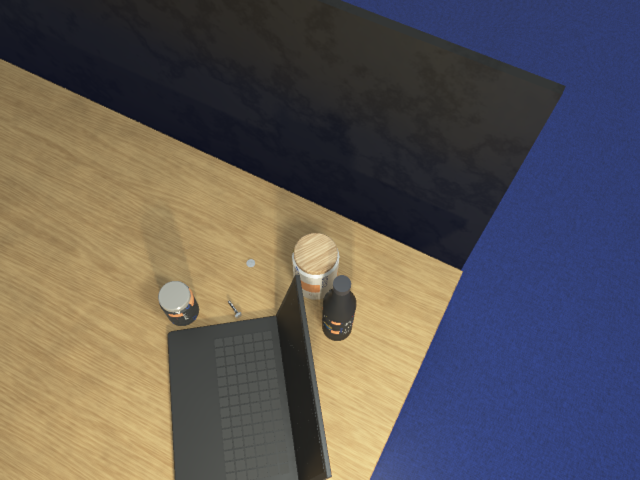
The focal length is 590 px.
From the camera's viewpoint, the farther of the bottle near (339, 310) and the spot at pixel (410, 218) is the spot at pixel (410, 218).
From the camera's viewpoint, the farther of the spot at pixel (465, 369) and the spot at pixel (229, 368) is the spot at pixel (465, 369).
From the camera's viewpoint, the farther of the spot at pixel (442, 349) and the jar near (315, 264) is the spot at pixel (442, 349).
